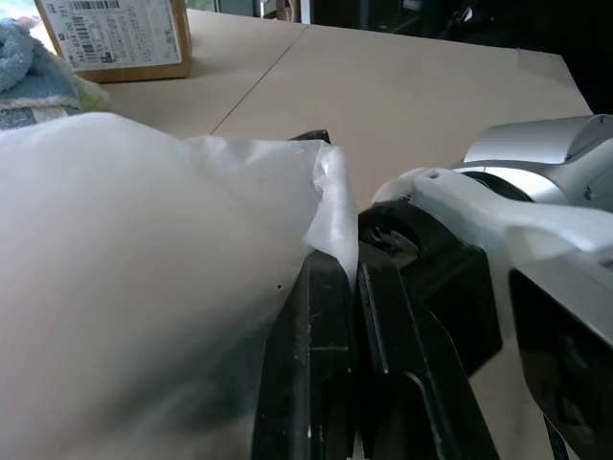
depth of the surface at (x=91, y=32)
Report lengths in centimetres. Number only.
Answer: 37
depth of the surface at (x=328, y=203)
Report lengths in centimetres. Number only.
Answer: 11
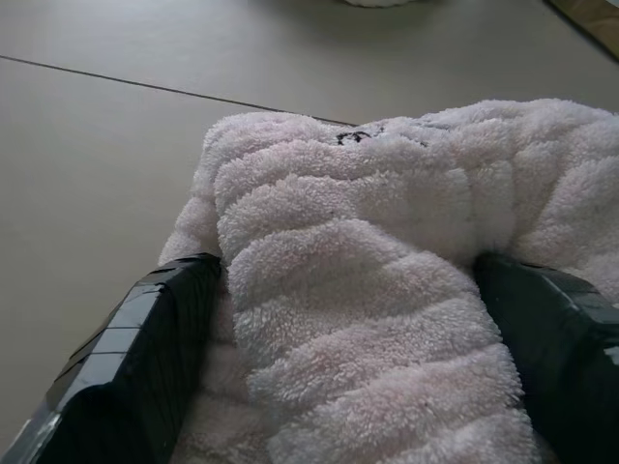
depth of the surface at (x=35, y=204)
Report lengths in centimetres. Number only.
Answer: 12
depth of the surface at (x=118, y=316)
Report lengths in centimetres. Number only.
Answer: 6
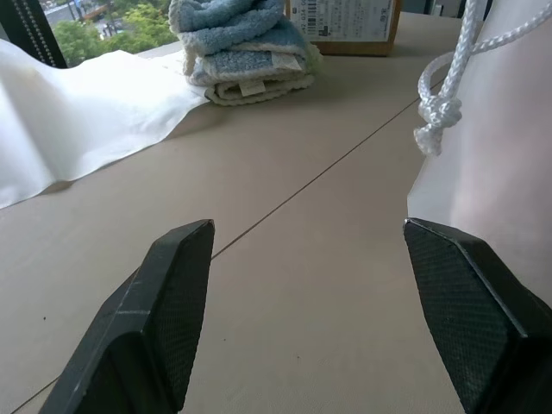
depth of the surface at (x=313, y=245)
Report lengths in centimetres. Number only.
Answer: 17
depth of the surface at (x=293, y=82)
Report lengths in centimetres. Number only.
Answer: 32
